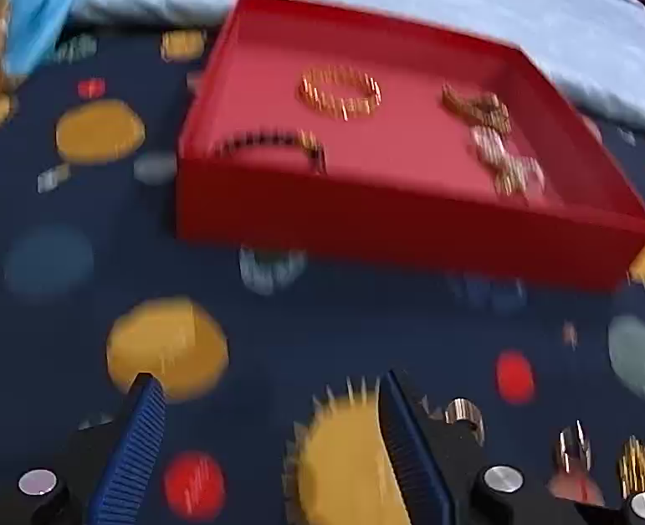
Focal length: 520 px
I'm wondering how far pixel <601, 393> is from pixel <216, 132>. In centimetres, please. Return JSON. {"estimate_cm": 25.1}
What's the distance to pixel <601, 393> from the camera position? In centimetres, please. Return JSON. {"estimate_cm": 21.4}
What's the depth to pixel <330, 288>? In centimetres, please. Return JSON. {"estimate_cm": 22.6}
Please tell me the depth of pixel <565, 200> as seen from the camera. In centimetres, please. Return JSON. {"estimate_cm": 31.5}
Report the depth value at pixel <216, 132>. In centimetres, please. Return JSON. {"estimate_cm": 29.1}
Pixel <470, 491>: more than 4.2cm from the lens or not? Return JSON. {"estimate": true}
